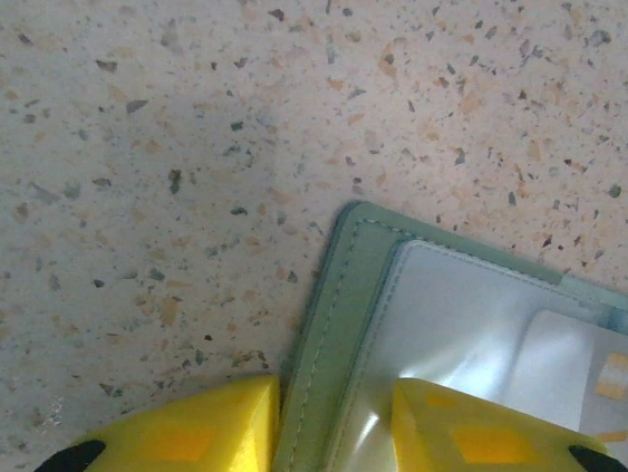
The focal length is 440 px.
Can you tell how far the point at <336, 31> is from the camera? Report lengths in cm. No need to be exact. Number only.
8
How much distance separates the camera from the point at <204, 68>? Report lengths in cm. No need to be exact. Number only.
8
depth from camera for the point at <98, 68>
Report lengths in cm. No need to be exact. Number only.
7
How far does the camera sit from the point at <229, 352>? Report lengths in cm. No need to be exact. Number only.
9
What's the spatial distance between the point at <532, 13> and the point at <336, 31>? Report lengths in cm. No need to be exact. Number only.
5
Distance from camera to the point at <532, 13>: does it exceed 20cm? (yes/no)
No.
